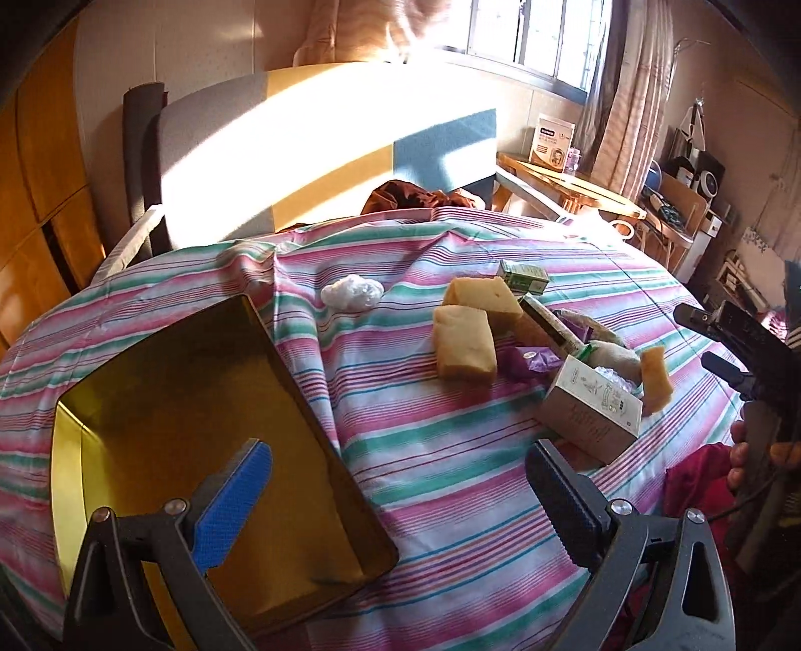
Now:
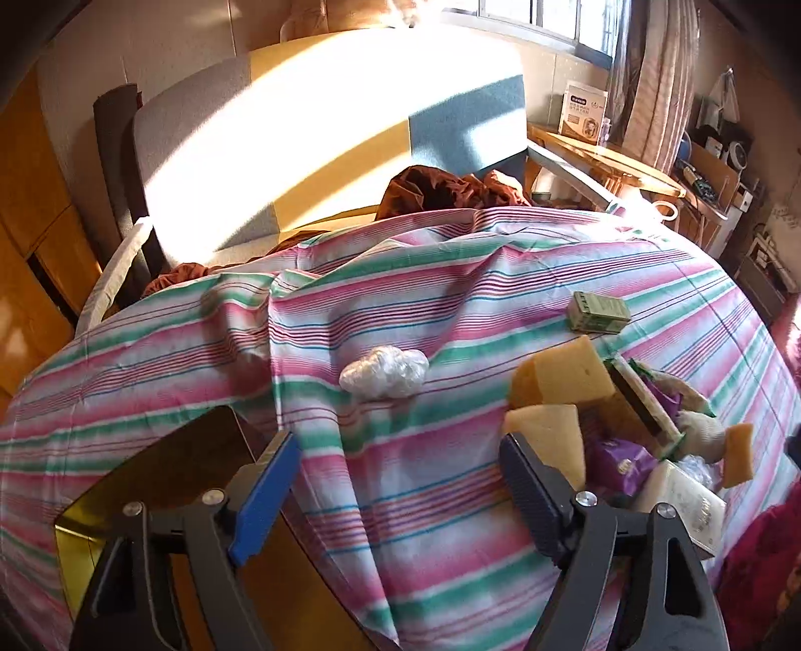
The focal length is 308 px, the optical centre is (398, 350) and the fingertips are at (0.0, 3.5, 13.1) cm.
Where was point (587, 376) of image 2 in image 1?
[497, 297]
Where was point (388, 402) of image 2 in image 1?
[353, 314]
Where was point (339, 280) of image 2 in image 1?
[326, 245]
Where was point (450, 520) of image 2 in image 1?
[392, 384]
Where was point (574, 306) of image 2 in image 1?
[500, 269]
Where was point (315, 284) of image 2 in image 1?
[308, 246]
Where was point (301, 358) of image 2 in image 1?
[295, 286]
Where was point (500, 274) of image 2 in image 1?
[445, 249]
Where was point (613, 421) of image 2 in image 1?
[526, 339]
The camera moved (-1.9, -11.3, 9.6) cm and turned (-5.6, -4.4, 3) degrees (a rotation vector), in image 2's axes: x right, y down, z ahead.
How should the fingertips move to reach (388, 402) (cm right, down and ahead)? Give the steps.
In image 1: (353, 314)
Lens distortion: small
With the camera's turn undone = (353, 314) rotated by (5.6, 4.4, -3) degrees = (374, 285)
Parallax in y = 285 - 402 = -117 px
Pixels from centre = 285 - 350 = -65 px
Depth = (focal length * move down - pixels from centre * move ahead) / parallax = (308 * (-11.3) - (-65) * 9.6) / (-117) = (-3480.4 - (-624)) / (-117) = -2856.4 / (-117) = 24.4 cm
Right of the camera = (x - centre x) * depth / focal length = (388 - 398) * 24.4 / 308 = -0.8 cm
Down from the camera = (y - centre y) * depth / focal length = (402 - 350) * 24.4 / 308 = 4.1 cm
Offset = (right, down, depth) - fingertips = (-0.8, 4.1, 24.4) - (0.0, 3.5, 13.1) = (-0.8, 0.6, 11.3) cm
If I closed now, would that point be between the fingertips? no
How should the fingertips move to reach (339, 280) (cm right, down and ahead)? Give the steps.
In image 1: (326, 245)
Lens distortion: too large to triangulate
Estimated depth ≈ 30.7 cm
Right of the camera ≈ -6.0 cm
Down from the camera ≈ -7.2 cm
Offset = (right, down, depth) - fingertips = (-6.0, -7.2, 30.7) - (0.0, 3.5, 13.1) = (-6.0, -10.7, 17.6) cm
If I closed now, would that point be between the fingertips? no
